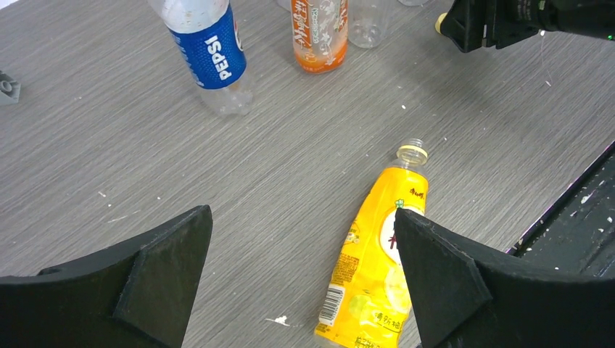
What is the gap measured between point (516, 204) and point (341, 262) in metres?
0.208

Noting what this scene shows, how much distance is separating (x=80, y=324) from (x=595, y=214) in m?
0.439

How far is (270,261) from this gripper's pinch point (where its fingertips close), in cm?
19.0

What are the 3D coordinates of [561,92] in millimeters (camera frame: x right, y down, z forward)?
(314, -102, 383)

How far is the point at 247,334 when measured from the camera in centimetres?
29.9

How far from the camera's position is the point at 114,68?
41.7 cm

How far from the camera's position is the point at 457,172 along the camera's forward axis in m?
0.350

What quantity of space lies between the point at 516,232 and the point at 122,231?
0.420 metres

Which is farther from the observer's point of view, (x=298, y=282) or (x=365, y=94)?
(x=365, y=94)

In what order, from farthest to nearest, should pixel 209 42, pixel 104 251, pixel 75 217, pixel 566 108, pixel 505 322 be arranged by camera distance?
pixel 566 108 > pixel 75 217 > pixel 209 42 > pixel 104 251 > pixel 505 322

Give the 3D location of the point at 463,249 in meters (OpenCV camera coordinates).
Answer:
(0.046, 0.022, 0.092)

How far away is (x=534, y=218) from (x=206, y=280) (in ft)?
1.145

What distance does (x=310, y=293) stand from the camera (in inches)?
12.21

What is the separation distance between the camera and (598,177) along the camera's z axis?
0.342 meters

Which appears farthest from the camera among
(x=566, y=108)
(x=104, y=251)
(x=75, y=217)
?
(x=566, y=108)

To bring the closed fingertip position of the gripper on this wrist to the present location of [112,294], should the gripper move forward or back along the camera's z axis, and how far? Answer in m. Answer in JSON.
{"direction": "back", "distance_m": 0.075}

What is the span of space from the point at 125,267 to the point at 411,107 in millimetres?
364

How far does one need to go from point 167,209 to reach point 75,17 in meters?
0.343

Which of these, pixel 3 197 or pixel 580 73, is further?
pixel 580 73

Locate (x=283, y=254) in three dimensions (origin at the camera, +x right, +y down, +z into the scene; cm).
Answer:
(-2.4, 8.2, 32.4)

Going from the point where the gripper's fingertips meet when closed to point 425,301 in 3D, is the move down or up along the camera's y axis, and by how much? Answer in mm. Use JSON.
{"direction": "down", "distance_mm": 27}

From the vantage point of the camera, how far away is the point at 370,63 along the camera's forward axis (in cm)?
40.7

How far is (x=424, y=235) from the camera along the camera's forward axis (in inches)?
4.42

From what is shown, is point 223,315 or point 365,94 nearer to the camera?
point 223,315

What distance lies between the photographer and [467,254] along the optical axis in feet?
0.287

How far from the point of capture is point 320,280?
31.4 centimetres

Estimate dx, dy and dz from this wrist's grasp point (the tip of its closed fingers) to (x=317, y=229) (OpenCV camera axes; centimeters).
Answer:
(1.4, 4.0, 18.3)
